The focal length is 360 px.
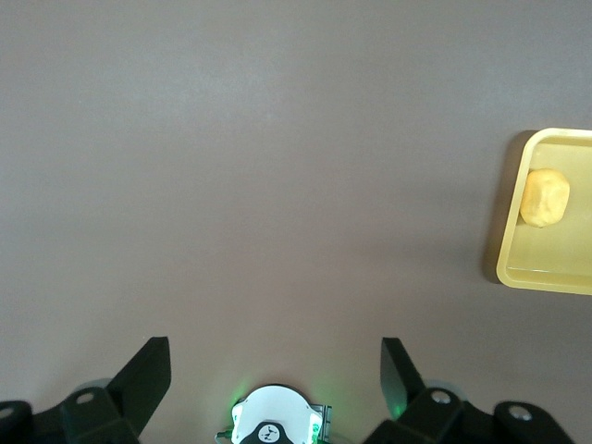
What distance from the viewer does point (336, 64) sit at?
568mm

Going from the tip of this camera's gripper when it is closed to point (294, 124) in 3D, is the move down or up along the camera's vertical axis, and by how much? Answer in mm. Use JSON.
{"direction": "up", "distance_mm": 231}

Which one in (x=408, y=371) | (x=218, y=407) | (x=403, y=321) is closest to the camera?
(x=408, y=371)

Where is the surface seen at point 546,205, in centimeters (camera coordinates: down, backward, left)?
(-3.1, -54.0, -37.6)

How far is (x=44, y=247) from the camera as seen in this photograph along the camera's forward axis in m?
0.71

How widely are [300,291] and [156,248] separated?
28.5cm

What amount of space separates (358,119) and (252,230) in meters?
0.27

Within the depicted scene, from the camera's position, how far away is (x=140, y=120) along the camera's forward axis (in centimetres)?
62.6

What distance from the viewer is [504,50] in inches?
21.10

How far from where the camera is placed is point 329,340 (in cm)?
68.6

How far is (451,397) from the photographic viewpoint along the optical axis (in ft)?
0.34

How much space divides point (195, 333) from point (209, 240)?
19.9 centimetres

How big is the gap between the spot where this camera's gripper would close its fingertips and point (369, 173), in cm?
48.1

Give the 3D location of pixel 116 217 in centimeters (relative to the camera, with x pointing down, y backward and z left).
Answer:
(-1.5, -67.6, 34.6)

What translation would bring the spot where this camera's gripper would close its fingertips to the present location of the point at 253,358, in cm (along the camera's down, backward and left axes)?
(20.2, -55.0, 7.9)

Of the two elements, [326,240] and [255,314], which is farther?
[255,314]

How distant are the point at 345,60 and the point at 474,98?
8.32 inches

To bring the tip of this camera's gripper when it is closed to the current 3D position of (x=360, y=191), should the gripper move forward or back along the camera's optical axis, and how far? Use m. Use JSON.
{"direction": "forward", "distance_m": 0.447}

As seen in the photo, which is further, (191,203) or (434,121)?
(191,203)

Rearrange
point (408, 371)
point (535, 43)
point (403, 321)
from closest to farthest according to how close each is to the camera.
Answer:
point (408, 371) < point (535, 43) < point (403, 321)

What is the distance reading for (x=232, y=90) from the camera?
596 millimetres

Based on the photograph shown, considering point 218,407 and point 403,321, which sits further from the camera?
point 218,407

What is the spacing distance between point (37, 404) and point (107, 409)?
963 millimetres

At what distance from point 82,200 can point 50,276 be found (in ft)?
0.61

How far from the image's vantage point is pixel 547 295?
61.7cm

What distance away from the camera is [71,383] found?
0.79 meters

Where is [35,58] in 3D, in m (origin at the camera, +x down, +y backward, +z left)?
(-0.291, -0.619, 0.458)
